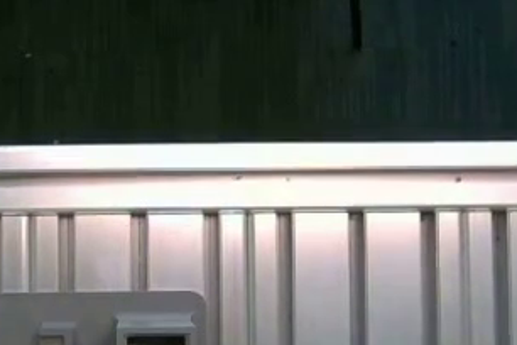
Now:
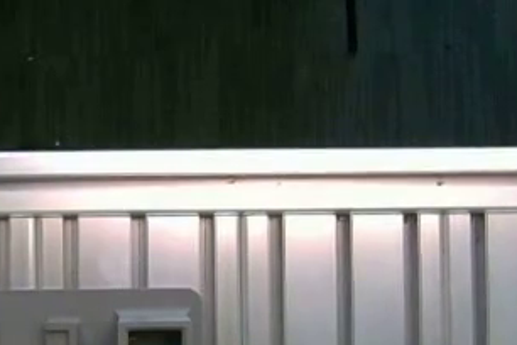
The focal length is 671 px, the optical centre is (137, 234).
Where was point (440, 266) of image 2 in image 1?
[459, 266]
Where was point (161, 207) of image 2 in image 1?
[163, 204]
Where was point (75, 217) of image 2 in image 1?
[71, 215]
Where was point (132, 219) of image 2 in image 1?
[132, 217]
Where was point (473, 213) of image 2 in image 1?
[495, 211]
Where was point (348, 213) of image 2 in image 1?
[362, 211]
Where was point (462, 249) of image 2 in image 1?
[482, 248]
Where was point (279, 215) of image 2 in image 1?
[288, 213]
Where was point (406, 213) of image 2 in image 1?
[423, 211]
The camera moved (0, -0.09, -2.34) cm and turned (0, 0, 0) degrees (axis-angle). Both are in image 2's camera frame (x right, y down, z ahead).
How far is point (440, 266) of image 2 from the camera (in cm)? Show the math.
In image 1: (459, 266)
Lens distortion: small
With the camera's turn undone = (459, 266) rotated by (0, 0, 0) degrees = (459, 266)
Parallax in x = 459 - 440 = 19 px
Pixels from centre = 459 - 137 = 322 px
Depth = (focal length * move right - pixels from centre * move ahead) / parallax = (671 * 0 - 322 * (-2.34)) / 19 = (0 - (-753.48)) / 19 = 753.48 / 19 = 39.7 cm
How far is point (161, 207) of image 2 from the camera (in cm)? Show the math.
In image 1: (163, 204)
Lens distortion: small
With the camera's turn undone = (163, 204) rotated by (0, 0, 0) degrees = (163, 204)
Parallax in y = 204 - 207 = -3 px, too small to triangulate
Estimated depth ≈ 39.0 cm
